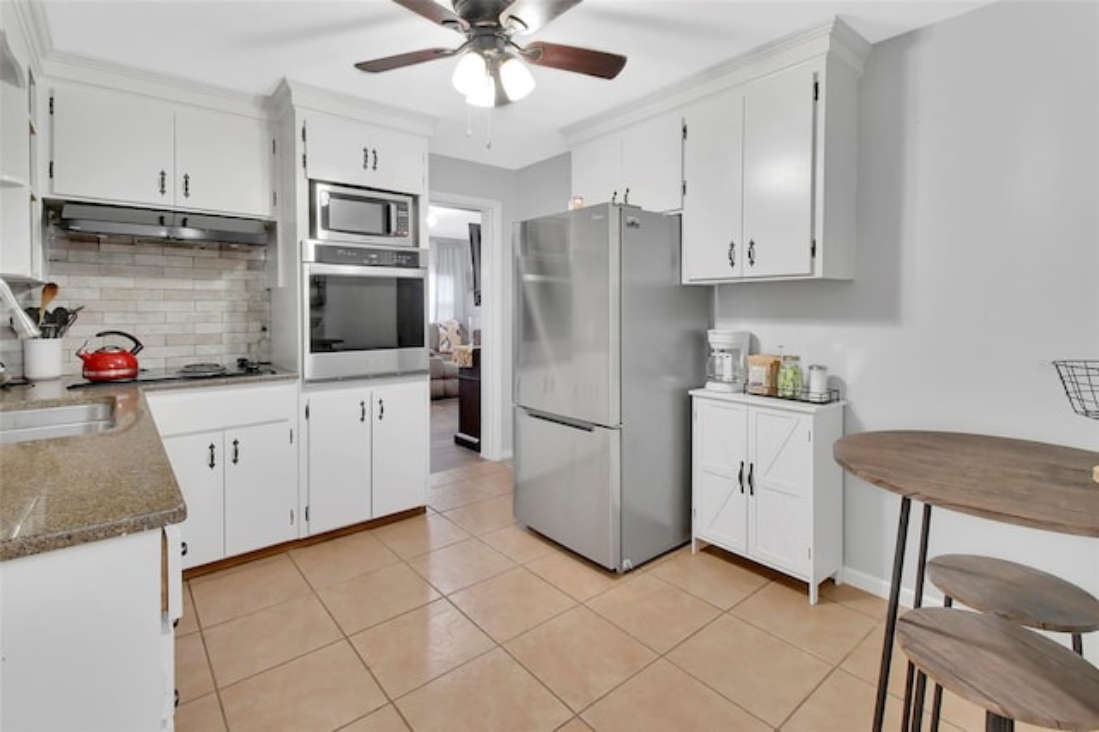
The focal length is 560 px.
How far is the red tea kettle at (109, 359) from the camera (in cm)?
259.6
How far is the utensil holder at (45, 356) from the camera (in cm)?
255.7
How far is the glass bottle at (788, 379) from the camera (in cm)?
263.9
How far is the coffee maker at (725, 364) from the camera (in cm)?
287.7
